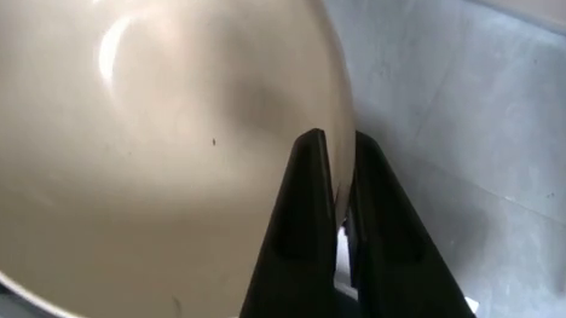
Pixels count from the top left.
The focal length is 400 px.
camera range to pixel 145,121: 19.0 cm
deeper object, pixel 541,283 vs pixel 178,68: pixel 541,283
pixel 261,191 camera range: 17.3 cm
depth to pixel 100,55: 18.3 cm
pixel 242,57-pixel 465,96 closer to camera: pixel 242,57
